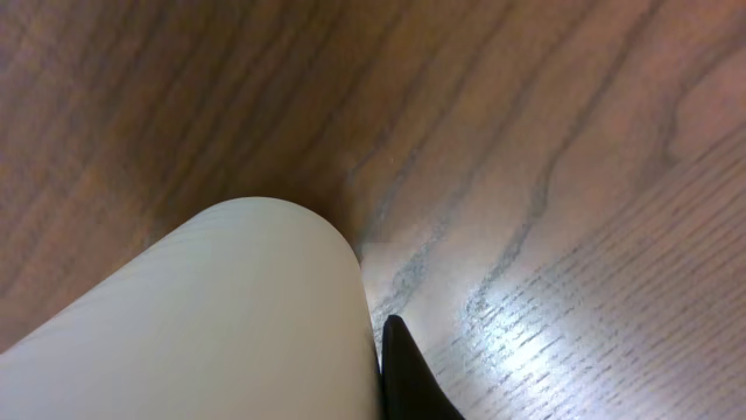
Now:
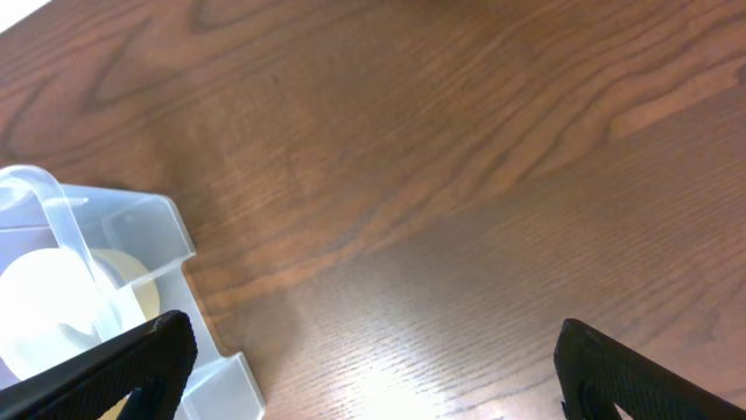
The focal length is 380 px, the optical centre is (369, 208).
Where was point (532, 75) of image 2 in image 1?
[430, 31]
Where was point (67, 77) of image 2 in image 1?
out of view
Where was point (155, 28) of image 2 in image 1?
out of view
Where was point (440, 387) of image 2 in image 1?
out of view
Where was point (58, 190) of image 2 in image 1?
out of view
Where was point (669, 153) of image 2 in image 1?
out of view
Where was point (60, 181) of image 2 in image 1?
out of view
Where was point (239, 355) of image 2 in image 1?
out of view
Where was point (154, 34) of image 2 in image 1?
out of view
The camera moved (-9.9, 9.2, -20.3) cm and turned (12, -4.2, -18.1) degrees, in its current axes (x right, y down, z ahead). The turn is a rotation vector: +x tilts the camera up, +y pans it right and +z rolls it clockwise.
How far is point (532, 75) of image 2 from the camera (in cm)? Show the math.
In image 1: (430, 31)
Lens distortion: small
With the camera's turn undone = (430, 31) rotated by (-12, 4.2, 18.1) degrees = (491, 147)
Disparity in y = 147 − 75 = 72 px
Pixels from centre = 147 − 208 = -61 px
Depth = (focal length × move down − pixels from centre × move ahead) / disparity = (380 × 9.2 − (-61) × (-20.3)) / 72 = (3496 − 1238.3) / 72 = 2257.7 / 72 = 31.4 cm
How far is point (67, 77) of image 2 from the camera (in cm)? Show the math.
In image 1: out of view, so can't triangulate
Depth ≈ 36.4 cm
